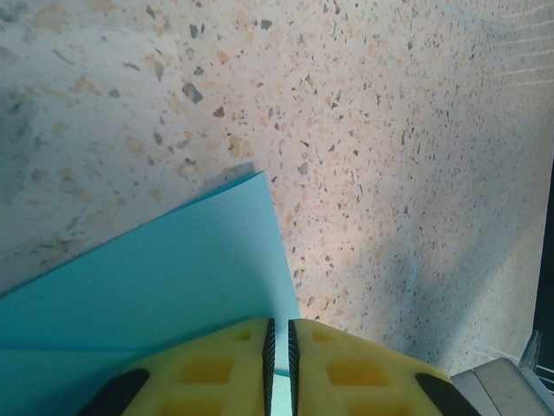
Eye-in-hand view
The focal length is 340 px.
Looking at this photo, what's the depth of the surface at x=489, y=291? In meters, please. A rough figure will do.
0.28m
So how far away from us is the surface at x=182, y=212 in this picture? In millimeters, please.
74mm
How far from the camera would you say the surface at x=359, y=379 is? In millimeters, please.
70mm
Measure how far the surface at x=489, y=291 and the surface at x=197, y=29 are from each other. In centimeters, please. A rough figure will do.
30cm
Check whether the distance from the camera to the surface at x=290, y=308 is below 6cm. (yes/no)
No
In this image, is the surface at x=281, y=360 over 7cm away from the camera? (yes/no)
Yes
